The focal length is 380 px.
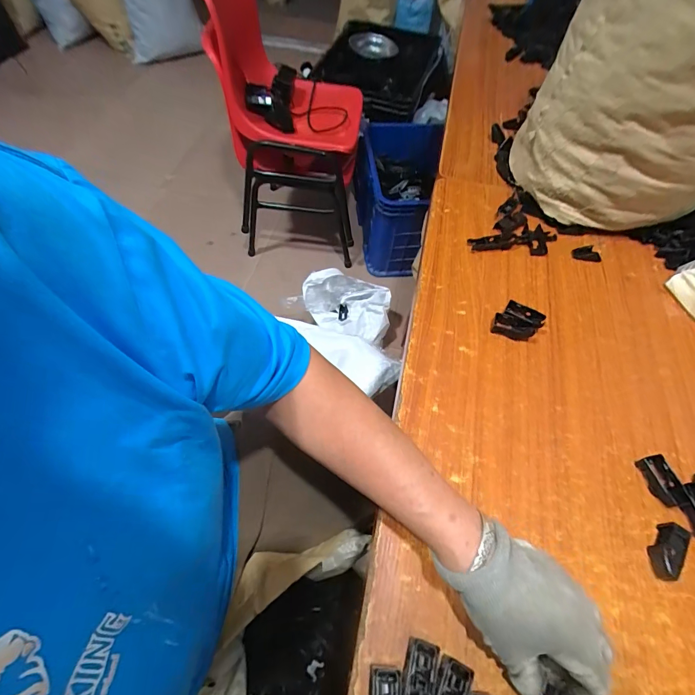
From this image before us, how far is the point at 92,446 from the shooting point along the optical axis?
20.4 centimetres

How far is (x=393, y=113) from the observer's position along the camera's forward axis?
1419 millimetres

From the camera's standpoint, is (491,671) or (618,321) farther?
(618,321)

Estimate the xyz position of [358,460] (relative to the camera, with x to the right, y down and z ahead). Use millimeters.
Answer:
(9, 93, 310)

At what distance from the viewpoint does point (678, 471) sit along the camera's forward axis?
40.7cm

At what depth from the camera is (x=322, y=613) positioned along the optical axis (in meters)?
0.499

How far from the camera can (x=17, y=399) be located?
16.6 cm

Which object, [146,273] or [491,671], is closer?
[146,273]

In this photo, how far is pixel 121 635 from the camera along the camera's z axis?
23.6 cm

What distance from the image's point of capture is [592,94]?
0.473 meters

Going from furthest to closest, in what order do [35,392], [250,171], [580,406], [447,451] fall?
[250,171], [580,406], [447,451], [35,392]

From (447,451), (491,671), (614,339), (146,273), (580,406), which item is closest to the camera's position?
(146,273)

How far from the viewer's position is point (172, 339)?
0.211 metres

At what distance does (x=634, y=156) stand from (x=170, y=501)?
645mm

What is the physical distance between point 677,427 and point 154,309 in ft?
1.805

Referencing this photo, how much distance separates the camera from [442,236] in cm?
57.6

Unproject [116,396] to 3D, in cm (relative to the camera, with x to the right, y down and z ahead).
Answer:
(-12.3, 2.6, 20.1)

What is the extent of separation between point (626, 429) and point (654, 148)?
348mm

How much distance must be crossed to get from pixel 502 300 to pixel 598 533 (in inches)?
11.41

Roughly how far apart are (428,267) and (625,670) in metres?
0.458

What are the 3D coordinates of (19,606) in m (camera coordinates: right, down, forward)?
(-0.166, 0.131, 0.190)

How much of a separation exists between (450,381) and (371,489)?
0.605ft

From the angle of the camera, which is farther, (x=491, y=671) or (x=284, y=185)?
(x=284, y=185)
